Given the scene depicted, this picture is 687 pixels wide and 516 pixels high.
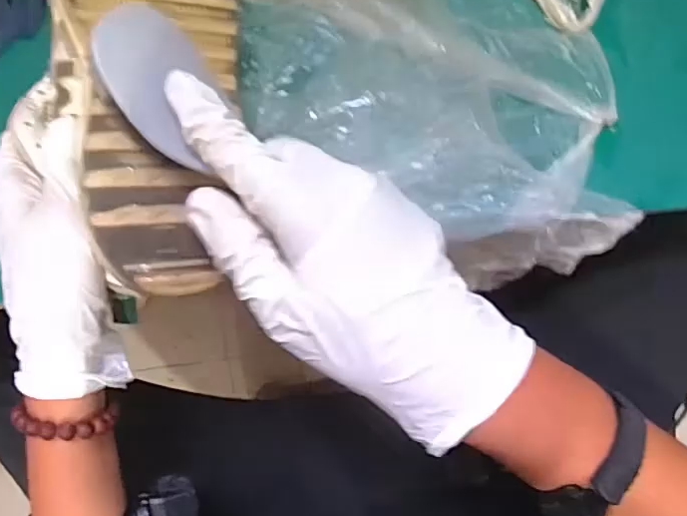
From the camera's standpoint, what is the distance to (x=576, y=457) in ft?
0.81

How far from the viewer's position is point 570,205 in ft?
1.08

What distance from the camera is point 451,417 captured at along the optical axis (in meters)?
0.23

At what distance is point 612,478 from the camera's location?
247mm

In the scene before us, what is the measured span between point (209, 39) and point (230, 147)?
96 millimetres

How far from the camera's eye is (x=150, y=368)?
102.7 centimetres

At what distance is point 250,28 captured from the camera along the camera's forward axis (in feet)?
1.10

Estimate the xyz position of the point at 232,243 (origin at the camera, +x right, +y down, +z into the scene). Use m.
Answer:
(-0.043, -0.006, 0.236)

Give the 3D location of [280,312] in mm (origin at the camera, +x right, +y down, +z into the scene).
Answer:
(-24, 21, 232)

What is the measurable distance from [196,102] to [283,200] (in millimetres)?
56

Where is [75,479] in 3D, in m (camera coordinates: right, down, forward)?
(-0.138, 0.108, 0.274)

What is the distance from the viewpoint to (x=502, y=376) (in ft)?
0.76

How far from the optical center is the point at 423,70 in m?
0.33

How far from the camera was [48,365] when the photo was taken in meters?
0.27
